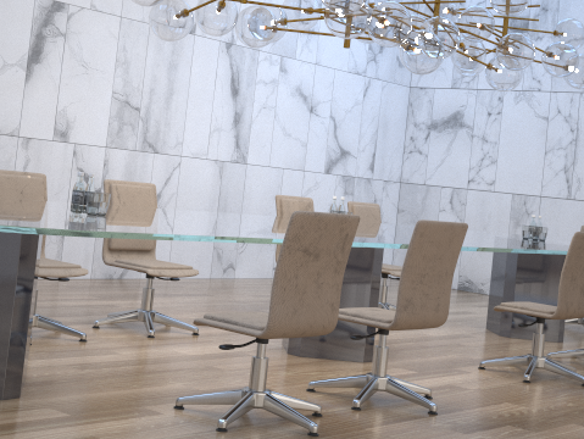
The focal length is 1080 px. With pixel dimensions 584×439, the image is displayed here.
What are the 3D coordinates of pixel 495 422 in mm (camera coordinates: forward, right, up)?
(5660, 1045, -1036)

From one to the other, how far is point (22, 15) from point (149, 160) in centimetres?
203

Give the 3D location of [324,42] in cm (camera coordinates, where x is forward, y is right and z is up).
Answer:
(1258, 39, 208)

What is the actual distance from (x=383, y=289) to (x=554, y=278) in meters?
1.48

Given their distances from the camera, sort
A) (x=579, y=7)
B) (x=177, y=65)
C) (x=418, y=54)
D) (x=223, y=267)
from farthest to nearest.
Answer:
(x=579, y=7) → (x=223, y=267) → (x=177, y=65) → (x=418, y=54)

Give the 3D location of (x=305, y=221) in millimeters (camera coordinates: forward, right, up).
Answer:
(4793, 59, -6)

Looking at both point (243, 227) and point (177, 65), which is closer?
point (243, 227)

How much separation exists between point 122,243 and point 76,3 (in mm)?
3147

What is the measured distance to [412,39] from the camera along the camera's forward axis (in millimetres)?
6681

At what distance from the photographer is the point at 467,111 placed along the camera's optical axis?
13474 millimetres

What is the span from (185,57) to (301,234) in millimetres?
6412

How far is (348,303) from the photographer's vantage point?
708 cm

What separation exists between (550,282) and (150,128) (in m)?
4.10

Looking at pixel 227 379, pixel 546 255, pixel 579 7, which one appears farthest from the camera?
pixel 579 7

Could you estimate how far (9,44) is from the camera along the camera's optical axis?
9.26 m

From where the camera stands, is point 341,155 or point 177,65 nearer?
point 177,65

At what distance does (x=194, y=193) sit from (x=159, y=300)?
2208 millimetres

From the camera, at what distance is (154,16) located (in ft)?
21.9

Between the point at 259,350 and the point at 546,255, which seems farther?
the point at 546,255

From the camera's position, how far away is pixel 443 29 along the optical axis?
6.99 meters

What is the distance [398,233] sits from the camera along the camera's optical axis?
7572mm

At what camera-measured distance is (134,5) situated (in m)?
10.3

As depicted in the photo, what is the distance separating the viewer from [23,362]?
5034 mm
